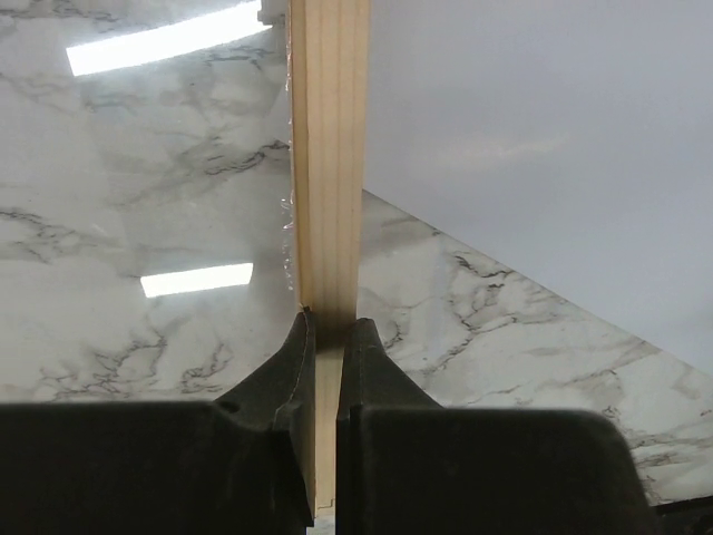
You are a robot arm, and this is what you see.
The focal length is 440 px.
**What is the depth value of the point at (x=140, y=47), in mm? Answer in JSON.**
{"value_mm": 126}

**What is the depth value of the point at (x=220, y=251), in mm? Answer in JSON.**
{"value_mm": 165}

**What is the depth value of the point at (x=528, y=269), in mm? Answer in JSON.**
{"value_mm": 189}

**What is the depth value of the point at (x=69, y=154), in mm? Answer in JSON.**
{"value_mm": 140}

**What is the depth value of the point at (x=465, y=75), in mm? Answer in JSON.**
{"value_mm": 142}

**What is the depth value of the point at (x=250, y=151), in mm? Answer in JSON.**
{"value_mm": 147}

